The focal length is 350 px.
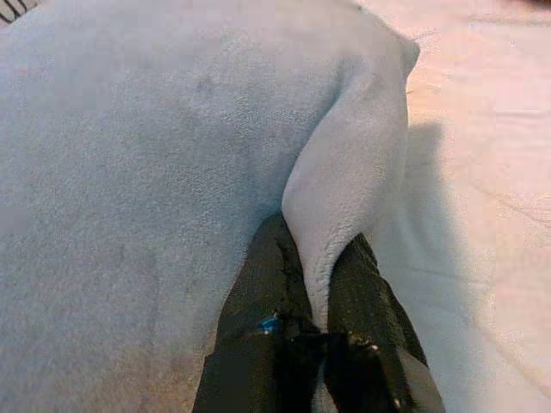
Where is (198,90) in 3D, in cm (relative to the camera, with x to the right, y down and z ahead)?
(-2.3, -3.4, 10.5)

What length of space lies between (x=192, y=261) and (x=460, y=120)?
33.5cm

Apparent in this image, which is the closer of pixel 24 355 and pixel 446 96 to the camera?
pixel 24 355

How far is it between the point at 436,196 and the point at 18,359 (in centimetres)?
28.7

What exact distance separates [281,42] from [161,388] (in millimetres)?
105

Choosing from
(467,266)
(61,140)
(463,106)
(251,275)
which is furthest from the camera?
(463,106)

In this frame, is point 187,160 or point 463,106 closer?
point 187,160

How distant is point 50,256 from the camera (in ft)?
0.266

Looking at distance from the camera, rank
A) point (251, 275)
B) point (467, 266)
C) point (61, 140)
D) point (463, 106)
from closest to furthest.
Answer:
point (251, 275), point (61, 140), point (467, 266), point (463, 106)

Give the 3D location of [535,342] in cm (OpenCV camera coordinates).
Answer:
(14.5, 7.7, 19.3)

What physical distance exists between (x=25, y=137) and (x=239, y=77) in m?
0.063

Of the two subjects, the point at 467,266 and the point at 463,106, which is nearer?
the point at 467,266

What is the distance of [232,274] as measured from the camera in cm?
8.9

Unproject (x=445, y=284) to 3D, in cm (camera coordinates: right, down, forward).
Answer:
(11.6, 5.5, 23.5)

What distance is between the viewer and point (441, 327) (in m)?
0.218

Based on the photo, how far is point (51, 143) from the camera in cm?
9.5

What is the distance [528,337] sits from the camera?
0.196 metres

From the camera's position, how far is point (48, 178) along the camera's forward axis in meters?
0.090

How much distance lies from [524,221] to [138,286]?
0.858 ft

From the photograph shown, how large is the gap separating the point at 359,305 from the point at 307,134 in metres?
0.057

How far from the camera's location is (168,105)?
0.102m

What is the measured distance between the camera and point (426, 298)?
0.767 feet

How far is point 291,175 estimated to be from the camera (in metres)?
0.098
